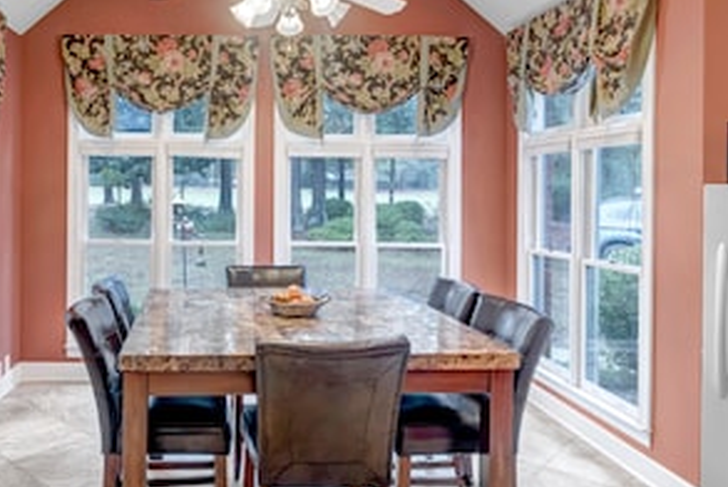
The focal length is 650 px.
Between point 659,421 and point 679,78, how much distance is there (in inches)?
65.3

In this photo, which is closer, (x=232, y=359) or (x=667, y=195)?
(x=232, y=359)

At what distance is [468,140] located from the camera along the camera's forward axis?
201 inches

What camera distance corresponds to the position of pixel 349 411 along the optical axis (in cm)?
205

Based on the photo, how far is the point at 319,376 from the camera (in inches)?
78.3

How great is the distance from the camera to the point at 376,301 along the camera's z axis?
3363 millimetres

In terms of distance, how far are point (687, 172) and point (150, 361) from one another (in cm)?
261

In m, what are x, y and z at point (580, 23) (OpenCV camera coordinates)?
(1.18, -1.27, 3.99)

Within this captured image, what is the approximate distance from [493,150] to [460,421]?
3007mm

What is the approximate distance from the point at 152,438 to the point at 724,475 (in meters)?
1.93

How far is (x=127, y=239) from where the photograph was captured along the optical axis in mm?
4675

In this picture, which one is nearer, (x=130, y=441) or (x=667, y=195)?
(x=130, y=441)

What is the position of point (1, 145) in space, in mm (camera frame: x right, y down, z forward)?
(-2489, -670, 4001)

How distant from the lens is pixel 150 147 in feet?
15.2

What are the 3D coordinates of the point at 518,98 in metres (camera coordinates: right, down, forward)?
(1.02, -1.04, 4.85)

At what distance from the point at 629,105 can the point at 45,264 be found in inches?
155

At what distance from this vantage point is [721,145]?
3.22 metres

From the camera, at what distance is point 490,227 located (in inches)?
203

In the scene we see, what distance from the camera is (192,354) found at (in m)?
2.07

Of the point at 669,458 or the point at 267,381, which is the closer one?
the point at 267,381

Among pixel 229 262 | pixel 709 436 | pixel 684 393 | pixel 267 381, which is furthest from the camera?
pixel 229 262

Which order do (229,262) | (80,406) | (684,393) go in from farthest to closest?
(229,262) → (80,406) → (684,393)

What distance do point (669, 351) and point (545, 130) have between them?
1.77 metres
